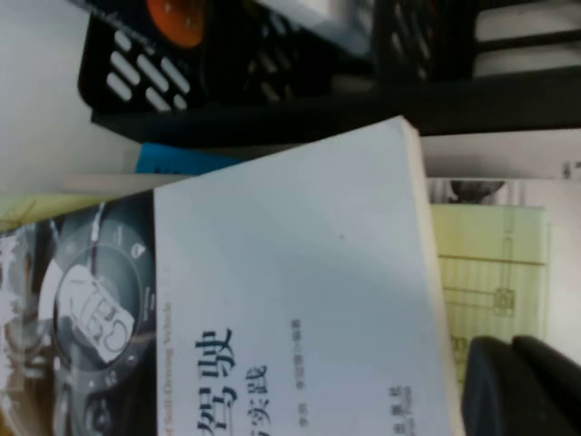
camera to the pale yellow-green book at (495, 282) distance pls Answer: 0.163 m.
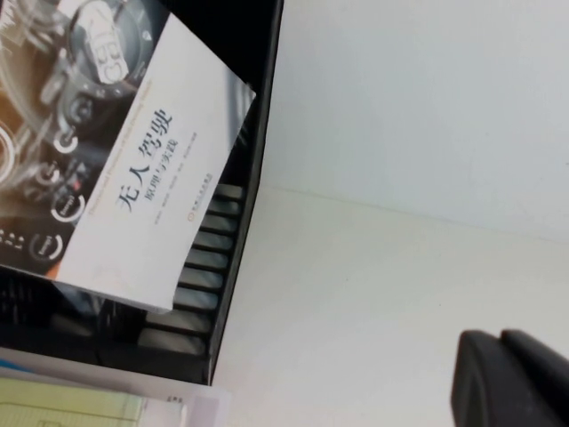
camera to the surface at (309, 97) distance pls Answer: 0.531 m.
